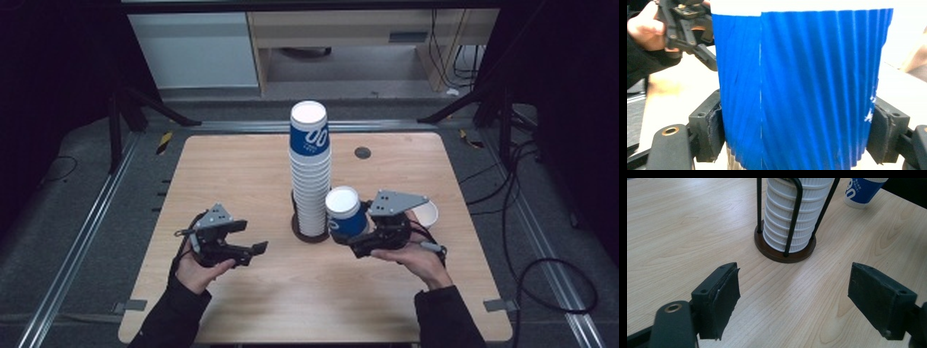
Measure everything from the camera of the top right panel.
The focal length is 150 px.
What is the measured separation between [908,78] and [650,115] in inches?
23.67

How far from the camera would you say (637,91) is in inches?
44.87

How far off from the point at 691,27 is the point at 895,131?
26.9 centimetres

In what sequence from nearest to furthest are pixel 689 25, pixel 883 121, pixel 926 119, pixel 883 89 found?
1. pixel 883 121
2. pixel 689 25
3. pixel 926 119
4. pixel 883 89

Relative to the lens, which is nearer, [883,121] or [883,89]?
[883,121]

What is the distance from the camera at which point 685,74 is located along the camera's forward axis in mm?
387

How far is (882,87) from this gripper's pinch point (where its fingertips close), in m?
0.357

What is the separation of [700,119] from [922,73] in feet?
6.471

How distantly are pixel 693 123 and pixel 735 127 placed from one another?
0.017 metres

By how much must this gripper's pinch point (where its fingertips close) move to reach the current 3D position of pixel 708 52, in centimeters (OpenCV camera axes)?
(-10.3, -5.1, 10.0)

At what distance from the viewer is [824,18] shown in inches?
1.66

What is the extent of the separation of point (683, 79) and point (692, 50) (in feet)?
0.660

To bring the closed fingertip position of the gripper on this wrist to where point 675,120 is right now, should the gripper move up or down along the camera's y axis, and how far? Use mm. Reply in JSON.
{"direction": "down", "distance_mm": 60}

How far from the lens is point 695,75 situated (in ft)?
1.268

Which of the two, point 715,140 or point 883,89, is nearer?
point 715,140

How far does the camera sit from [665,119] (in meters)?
0.286

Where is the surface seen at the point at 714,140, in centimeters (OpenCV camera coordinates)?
(-2.8, 2.5, 6.8)

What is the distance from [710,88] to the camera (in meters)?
0.351

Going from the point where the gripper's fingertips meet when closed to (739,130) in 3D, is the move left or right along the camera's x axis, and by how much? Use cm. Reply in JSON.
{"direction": "left", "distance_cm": 2.3}

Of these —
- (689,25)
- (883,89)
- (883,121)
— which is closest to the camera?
(883,121)

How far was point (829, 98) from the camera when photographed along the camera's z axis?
51mm

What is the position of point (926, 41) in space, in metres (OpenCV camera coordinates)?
(1.152, -0.334, 1.178)

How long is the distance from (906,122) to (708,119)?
81 millimetres

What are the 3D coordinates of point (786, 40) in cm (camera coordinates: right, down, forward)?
(0.3, -1.2, 4.3)

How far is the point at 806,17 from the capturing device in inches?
1.64

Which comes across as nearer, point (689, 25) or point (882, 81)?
point (689, 25)

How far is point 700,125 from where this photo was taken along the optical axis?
0.061 metres
